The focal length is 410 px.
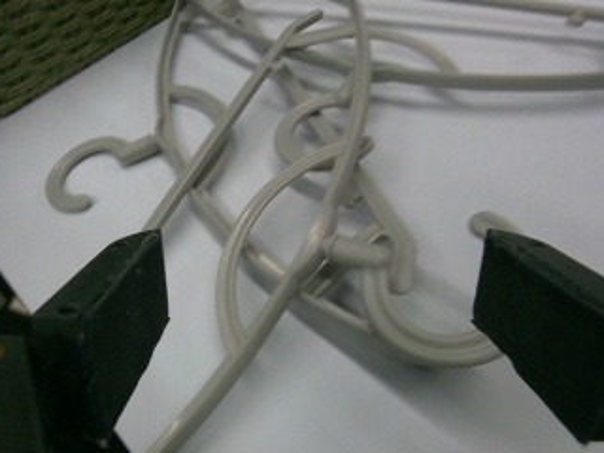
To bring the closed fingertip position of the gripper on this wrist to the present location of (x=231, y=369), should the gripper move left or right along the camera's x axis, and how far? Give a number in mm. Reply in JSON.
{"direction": "left", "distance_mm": 34}

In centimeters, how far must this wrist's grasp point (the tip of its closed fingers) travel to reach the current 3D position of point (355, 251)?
6.2

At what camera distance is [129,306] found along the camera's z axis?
0.252 feet

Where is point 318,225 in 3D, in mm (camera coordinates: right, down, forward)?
(7, 0, 194)

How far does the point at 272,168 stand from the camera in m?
0.257

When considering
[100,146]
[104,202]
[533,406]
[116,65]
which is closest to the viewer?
[533,406]

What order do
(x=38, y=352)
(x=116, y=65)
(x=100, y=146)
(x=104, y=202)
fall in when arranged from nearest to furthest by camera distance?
1. (x=38, y=352)
2. (x=104, y=202)
3. (x=100, y=146)
4. (x=116, y=65)

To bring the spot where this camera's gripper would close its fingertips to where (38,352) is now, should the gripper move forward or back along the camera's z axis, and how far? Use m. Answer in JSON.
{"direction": "back", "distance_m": 0.051}

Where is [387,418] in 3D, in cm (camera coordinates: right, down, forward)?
(3.4, 7.7, 16.6)

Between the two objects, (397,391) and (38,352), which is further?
(397,391)

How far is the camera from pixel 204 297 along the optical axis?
210mm

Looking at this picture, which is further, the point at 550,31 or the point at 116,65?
the point at 116,65

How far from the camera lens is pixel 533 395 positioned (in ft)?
0.536

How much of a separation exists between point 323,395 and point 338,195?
9.5cm

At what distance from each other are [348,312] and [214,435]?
0.077 meters

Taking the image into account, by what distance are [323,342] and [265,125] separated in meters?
0.159

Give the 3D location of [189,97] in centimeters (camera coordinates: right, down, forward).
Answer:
(-8.6, -9.9, 30.8)

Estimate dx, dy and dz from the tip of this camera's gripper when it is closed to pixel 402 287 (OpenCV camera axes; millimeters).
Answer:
(40, 20, 69)

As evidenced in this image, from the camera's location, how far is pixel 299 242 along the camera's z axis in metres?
0.222

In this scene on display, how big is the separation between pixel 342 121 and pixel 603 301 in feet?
0.728

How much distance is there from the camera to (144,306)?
84 mm

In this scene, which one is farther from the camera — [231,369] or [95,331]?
[231,369]

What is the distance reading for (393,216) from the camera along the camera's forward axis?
205mm

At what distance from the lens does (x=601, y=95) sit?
0.254 metres

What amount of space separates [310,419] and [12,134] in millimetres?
319

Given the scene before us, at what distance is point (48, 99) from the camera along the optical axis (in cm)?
34.2

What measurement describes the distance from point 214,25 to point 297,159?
0.218 metres
